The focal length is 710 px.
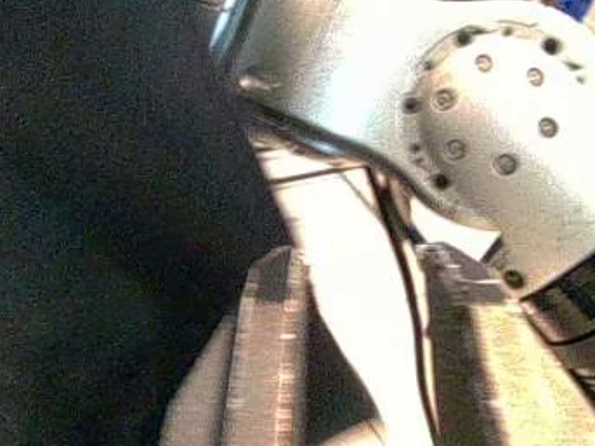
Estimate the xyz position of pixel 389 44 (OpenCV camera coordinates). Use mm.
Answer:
(24, -46, 176)

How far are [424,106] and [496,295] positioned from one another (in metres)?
0.10

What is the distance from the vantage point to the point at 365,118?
0.589ft

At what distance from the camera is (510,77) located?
0.17 m

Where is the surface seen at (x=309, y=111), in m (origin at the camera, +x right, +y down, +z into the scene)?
(0.003, -0.029, 0.182)

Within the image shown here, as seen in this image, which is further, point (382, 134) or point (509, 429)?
point (382, 134)

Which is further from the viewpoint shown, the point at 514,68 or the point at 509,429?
the point at 514,68

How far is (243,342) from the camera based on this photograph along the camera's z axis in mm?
81

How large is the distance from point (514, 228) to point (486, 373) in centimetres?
10.5

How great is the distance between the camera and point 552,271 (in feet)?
0.56

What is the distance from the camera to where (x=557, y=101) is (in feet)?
0.54

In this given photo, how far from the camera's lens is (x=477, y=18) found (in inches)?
6.67

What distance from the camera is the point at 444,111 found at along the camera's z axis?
0.17m

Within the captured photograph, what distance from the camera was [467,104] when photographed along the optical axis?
0.17m

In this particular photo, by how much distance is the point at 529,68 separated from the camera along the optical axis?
0.17 m

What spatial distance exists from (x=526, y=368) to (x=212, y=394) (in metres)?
0.03

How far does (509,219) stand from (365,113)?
4.5 cm

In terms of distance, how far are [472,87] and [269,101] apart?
0.05 metres

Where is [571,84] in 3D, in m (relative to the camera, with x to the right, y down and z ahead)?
(0.067, -0.034, 0.167)

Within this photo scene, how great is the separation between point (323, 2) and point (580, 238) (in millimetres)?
87

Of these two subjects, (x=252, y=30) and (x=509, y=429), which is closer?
(x=509, y=429)
